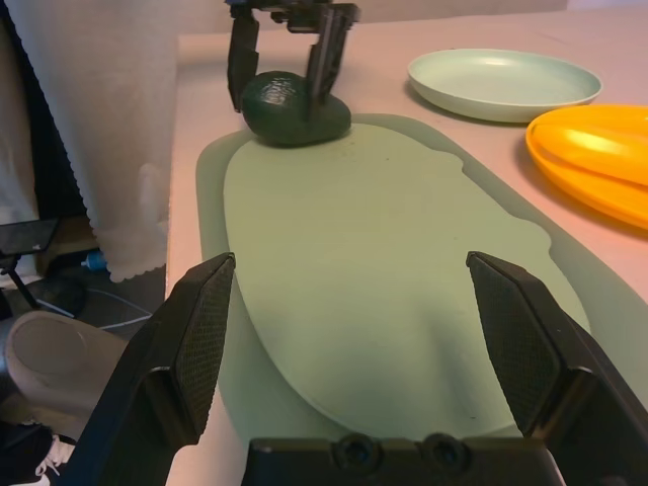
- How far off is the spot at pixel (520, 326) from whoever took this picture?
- Roughly 0.095 m from the viewpoint.
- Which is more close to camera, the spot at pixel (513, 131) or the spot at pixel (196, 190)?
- The spot at pixel (196, 190) is closest.
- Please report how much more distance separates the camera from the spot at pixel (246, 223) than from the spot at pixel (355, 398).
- Estimated 0.089 m.
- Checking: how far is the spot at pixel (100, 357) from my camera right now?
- 0.330 m from the camera.
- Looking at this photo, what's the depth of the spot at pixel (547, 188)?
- Somewhere near 0.285 m.
